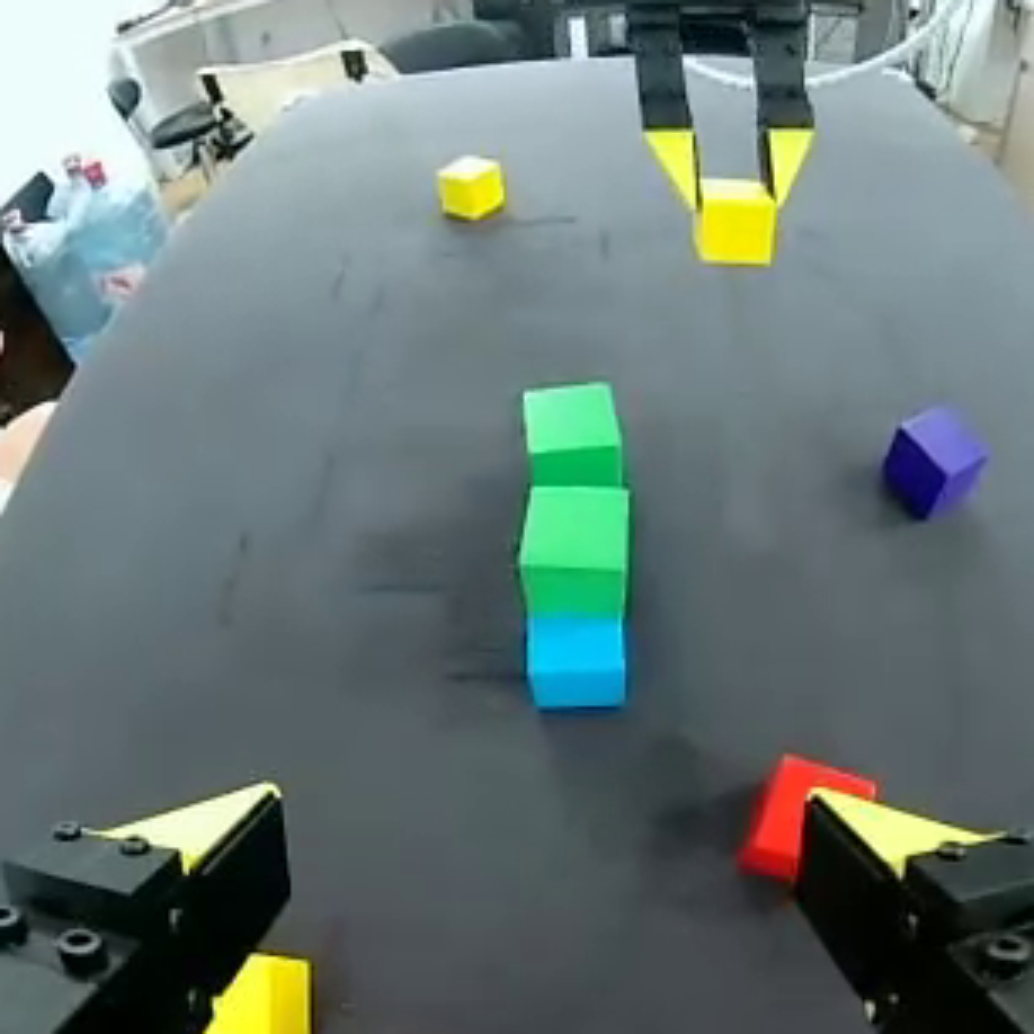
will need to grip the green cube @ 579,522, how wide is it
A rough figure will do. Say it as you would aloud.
Three centimetres.
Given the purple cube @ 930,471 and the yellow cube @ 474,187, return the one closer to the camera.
The purple cube.
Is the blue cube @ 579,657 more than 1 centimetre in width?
Yes.
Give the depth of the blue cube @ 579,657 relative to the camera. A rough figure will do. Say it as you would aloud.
Twenty-two centimetres.
